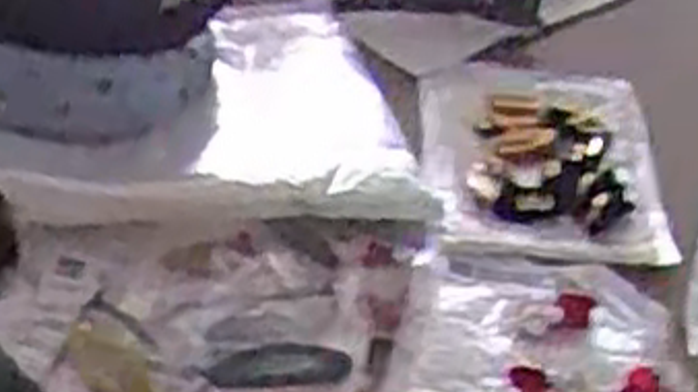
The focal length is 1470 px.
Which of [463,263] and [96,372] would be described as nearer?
[96,372]

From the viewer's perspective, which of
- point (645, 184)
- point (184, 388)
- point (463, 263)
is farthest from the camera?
point (645, 184)

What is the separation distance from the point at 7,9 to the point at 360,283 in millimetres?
239

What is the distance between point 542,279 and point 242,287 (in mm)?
152

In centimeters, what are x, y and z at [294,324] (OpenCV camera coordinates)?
(-2.4, 5.8, 65.4)

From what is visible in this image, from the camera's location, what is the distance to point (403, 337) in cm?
66.0

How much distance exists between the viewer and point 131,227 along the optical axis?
688 mm

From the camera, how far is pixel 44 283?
2.240 ft

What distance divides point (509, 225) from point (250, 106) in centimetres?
18.8

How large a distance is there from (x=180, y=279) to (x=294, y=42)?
0.721 ft

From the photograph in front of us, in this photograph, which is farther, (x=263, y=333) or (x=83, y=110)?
(x=83, y=110)

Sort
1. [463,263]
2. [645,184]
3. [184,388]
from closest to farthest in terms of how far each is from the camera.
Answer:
[184,388] < [463,263] < [645,184]

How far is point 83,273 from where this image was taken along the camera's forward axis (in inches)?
26.87

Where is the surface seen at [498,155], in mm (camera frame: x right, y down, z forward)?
(83, -22, 809)

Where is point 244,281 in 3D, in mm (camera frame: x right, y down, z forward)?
(-47, 39, 667)

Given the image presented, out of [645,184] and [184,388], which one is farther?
[645,184]

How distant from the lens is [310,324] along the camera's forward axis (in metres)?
0.657

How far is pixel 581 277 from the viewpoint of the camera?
72.1 cm

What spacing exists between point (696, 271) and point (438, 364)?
0.508ft

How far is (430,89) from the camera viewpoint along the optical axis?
842 millimetres

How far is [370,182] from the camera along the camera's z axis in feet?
2.405

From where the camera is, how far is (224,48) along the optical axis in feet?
2.707

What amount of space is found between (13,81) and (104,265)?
0.136 m
